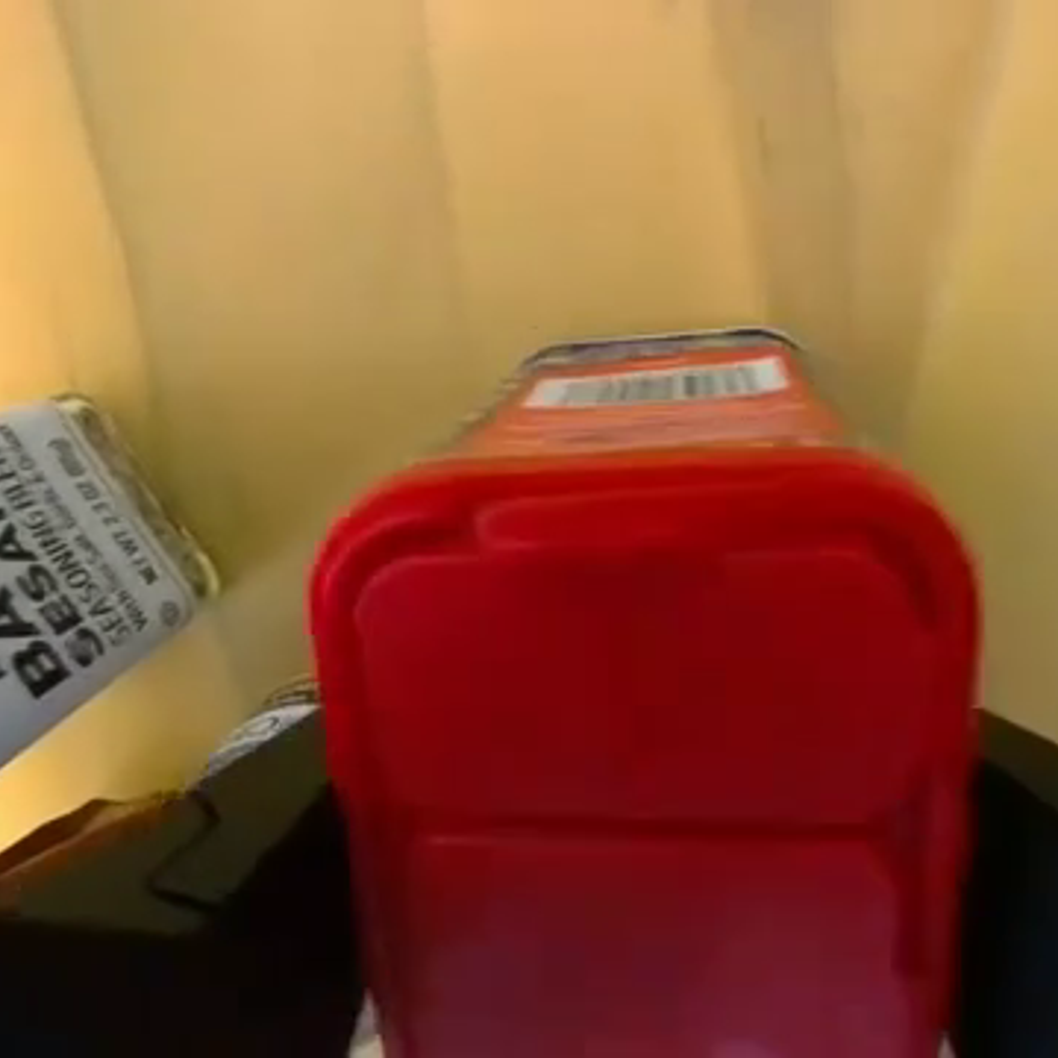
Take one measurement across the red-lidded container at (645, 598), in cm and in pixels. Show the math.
True size ≈ 4.6 cm
Edge pixels: (324, 693), (971, 693)
Size in pixels = 971 - 324 = 647 px
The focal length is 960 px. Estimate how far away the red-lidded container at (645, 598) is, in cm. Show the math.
Distance from the camera = focal length * true size / size in pixels = 960 * 4.6 / 647 = 6.8 cm
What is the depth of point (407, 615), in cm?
6.7
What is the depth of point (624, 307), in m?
0.138
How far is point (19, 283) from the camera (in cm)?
15.2
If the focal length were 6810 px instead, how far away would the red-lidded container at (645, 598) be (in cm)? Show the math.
Distance from the camera = focal length * true size / size in pixels = 6810 * 4.6 / 647 = 48.4 cm
